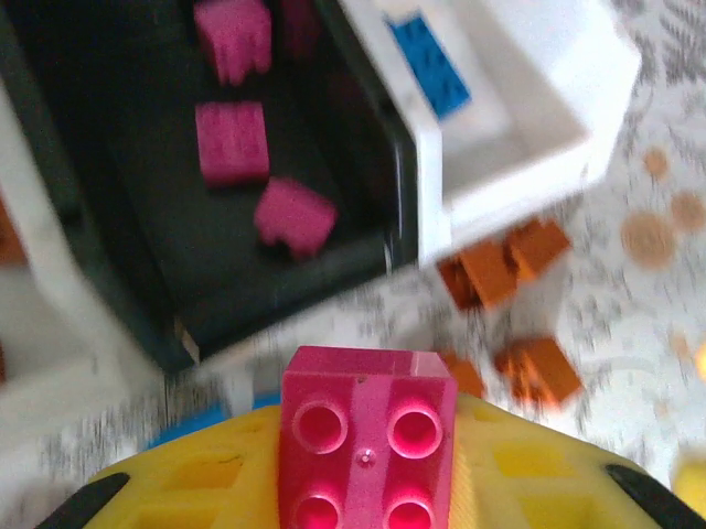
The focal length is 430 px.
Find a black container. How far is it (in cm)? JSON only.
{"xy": [106, 77], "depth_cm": 21.6}
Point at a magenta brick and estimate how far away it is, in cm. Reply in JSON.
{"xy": [366, 432], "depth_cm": 7.0}
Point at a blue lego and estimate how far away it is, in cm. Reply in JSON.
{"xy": [439, 82], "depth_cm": 19.8}
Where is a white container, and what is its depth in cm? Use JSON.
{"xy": [547, 68], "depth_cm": 22.6}
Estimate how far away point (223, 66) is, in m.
0.22
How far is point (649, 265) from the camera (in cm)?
26.5
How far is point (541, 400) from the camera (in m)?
0.21
